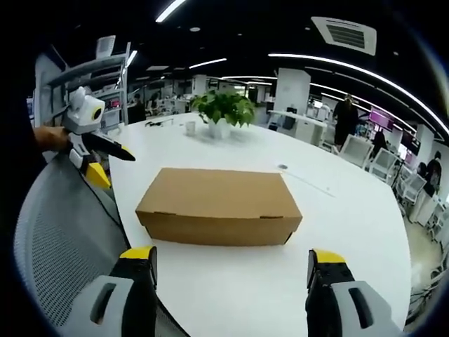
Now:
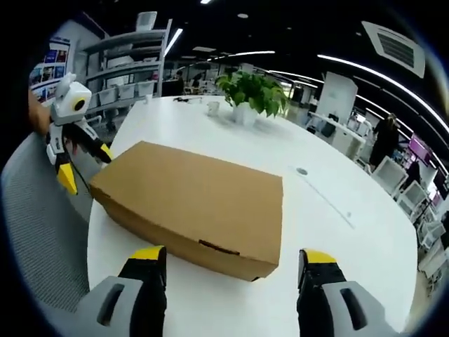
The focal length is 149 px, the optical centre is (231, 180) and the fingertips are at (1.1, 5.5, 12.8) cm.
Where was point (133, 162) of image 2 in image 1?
[165, 186]
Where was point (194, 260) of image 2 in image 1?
[234, 243]
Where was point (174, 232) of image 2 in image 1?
[231, 218]
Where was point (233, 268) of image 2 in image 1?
[274, 233]
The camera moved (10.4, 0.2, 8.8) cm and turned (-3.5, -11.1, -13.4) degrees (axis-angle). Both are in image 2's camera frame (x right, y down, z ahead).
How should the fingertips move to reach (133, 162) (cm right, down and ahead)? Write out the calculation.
In image 1: (165, 186)
Lens distortion: too large to triangulate
Estimated depth: about 21.2 cm
Right of the camera: about -16.6 cm
Down from the camera: about -3.0 cm
From the fingertips = (right, down, depth) - fingertips = (-16.6, -3.0, 21.2) - (1.1, 5.5, 12.8) = (-17.7, -8.5, 8.4) cm
Between the fingers? no
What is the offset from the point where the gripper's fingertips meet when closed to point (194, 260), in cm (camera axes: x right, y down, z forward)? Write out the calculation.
In image 1: (234, 243)
Lens distortion: too large to triangulate
Estimated depth: about 17.8 cm
Right of the camera: about -5.0 cm
Down from the camera: about 11.0 cm
From the fingertips = (right, down, depth) - fingertips = (-5.0, 11.0, 17.8) - (1.1, 5.5, 12.8) = (-6.1, 5.5, 5.0) cm
Between the fingers? no
